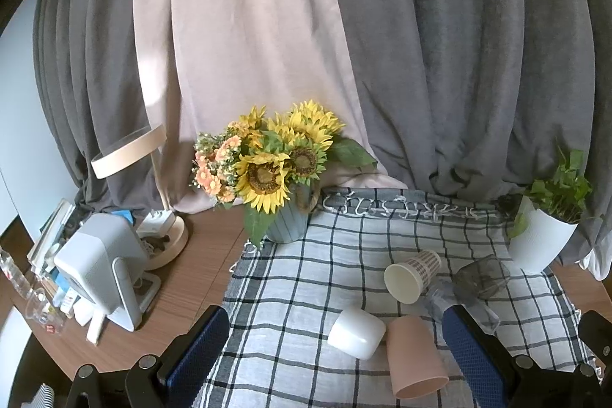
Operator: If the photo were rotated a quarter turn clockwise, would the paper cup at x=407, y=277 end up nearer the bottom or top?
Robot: bottom
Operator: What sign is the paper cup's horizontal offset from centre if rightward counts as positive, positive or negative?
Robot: positive
